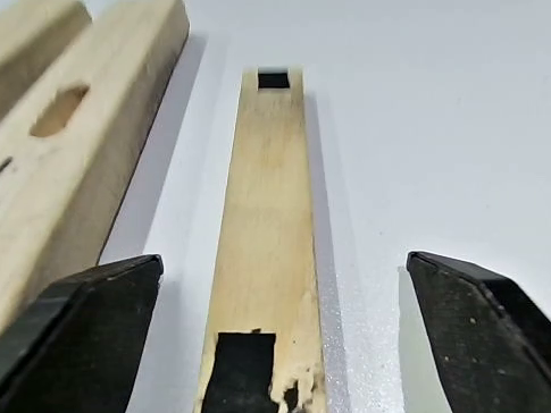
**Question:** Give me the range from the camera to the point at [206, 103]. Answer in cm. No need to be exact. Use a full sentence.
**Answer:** The range from the camera to the point at [206, 103] is 17 centimetres.

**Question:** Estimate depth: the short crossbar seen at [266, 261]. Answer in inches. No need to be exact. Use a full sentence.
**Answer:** The z-distance from the camera to the short crossbar seen at [266, 261] is 4 inches.

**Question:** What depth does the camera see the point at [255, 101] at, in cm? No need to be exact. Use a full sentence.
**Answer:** From the viewpoint of this photo, the point at [255, 101] is 14 centimetres away.

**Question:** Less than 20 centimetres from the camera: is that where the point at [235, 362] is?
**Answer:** Yes

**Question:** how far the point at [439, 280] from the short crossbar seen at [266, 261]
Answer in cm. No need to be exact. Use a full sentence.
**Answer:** The 3D distance between the point at [439, 280] and the short crossbar seen at [266, 261] comes to 4 centimetres.

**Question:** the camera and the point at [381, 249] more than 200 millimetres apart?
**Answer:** No

